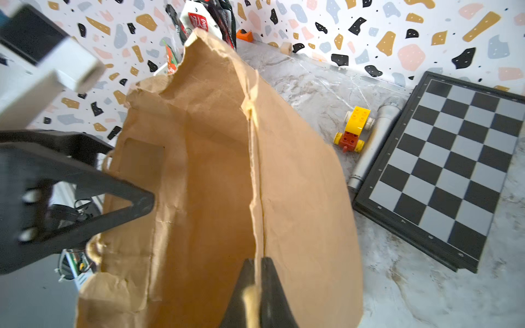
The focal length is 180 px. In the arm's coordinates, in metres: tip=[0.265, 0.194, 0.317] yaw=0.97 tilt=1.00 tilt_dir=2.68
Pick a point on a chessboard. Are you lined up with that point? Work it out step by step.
Chessboard: at (454, 170)
Going straight down, the gripper lands at: (259, 267)
Gap right in the image ~ 0.304 m
Gap up in the image ~ 0.151 m
Image right, in the arm's axes = (cos(yaw), sin(yaw)) = (cos(0.97), sin(0.97)) = (0.565, 0.825)
Image up, in the arm's axes = (-sin(yaw), cos(yaw)) = (-0.825, 0.565)
Move = gap right * image right + gap up * image up = 0.304 * (0.565, 0.825) + 0.151 * (-0.825, 0.565) = (0.047, 0.336) m
Target = tip + move = (0.265, 0.194) + (0.047, 0.336) = (0.312, 0.530) m
Distance to move = sqrt(0.047**2 + 0.336**2) = 0.339 m
Lined up (within 0.02 m)? 0.339 >= 0.02, so no
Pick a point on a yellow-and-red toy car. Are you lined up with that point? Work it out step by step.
Yellow-and-red toy car: at (353, 129)
Going straight down, the gripper lands at: (259, 267)
Gap right in the image ~ 0.154 m
Gap up in the image ~ 0.250 m
Image right, in the arm's axes = (cos(yaw), sin(yaw)) = (cos(0.97), sin(0.97)) = (0.565, 0.825)
Image up, in the arm's axes = (-sin(yaw), cos(yaw)) = (-0.825, 0.565)
Move = gap right * image right + gap up * image up = 0.154 * (0.565, 0.825) + 0.250 * (-0.825, 0.565) = (-0.119, 0.268) m
Target = tip + move = (0.265, 0.194) + (-0.119, 0.268) = (0.146, 0.462) m
Distance to move = sqrt((-0.119)**2 + 0.268**2) = 0.293 m
Lined up (within 0.02 m)? 0.293 >= 0.02, so no
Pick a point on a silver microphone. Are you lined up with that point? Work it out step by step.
Silver microphone: at (375, 147)
Going straight down, the gripper lands at: (259, 267)
Gap right in the image ~ 0.194 m
Gap up in the image ~ 0.218 m
Image right, in the arm's axes = (cos(yaw), sin(yaw)) = (cos(0.97), sin(0.97)) = (0.565, 0.825)
Image up, in the arm's axes = (-sin(yaw), cos(yaw)) = (-0.825, 0.565)
Move = gap right * image right + gap up * image up = 0.194 * (0.565, 0.825) + 0.218 * (-0.825, 0.565) = (-0.070, 0.283) m
Target = tip + move = (0.265, 0.194) + (-0.070, 0.283) = (0.195, 0.477) m
Distance to move = sqrt((-0.070)**2 + 0.283**2) = 0.292 m
Lined up (within 0.02 m)? 0.292 >= 0.02, so no
